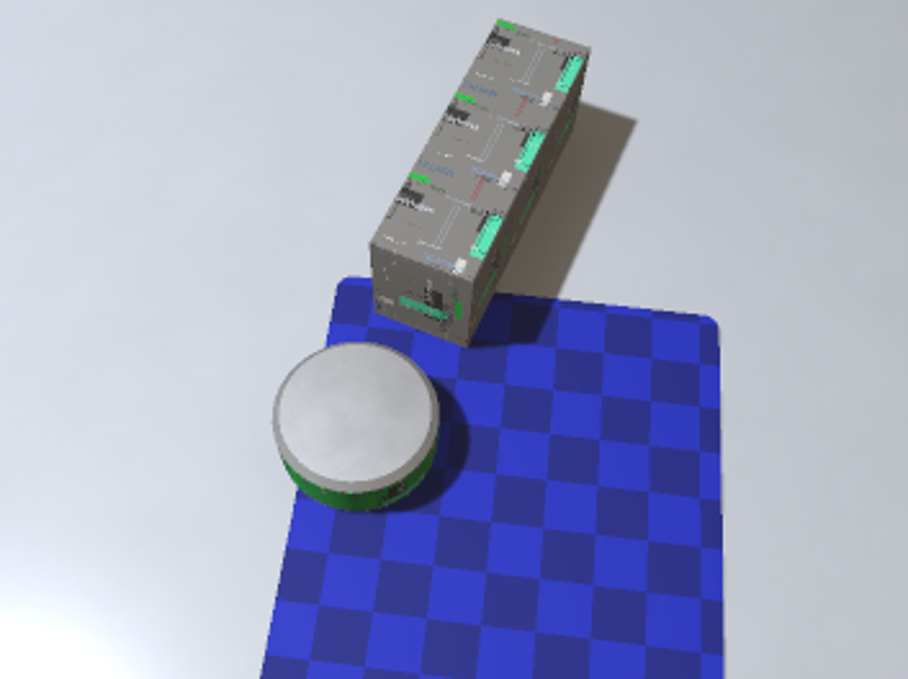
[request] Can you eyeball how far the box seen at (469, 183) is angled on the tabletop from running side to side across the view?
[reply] about 67 degrees
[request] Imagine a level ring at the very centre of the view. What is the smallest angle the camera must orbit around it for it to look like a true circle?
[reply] about 30 degrees
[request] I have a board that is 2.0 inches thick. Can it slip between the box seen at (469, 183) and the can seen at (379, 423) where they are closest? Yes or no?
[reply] no
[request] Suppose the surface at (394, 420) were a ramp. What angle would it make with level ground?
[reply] about 0 degrees
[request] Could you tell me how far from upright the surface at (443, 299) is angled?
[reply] about 0 degrees
